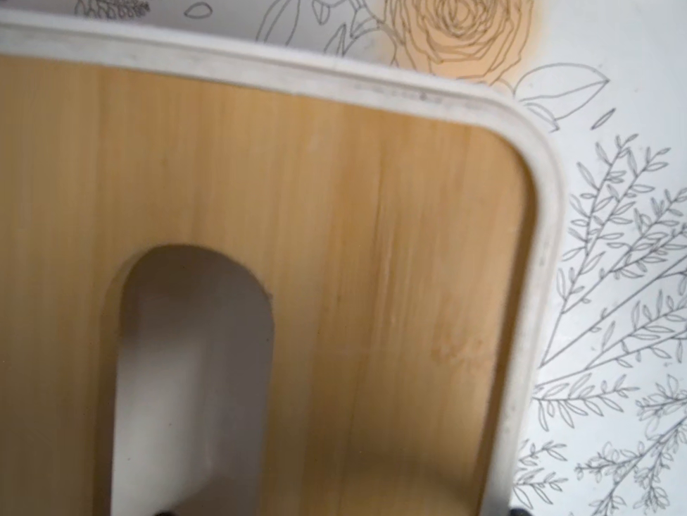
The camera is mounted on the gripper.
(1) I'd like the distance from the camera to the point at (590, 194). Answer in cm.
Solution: 13.9 cm
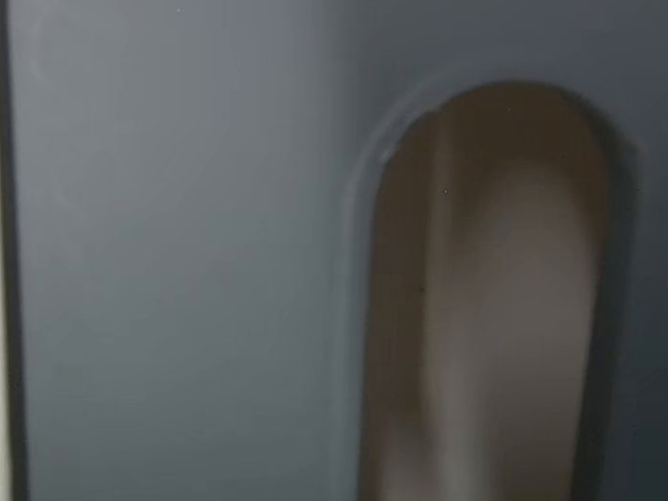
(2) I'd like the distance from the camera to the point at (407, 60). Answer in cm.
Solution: 7.1 cm
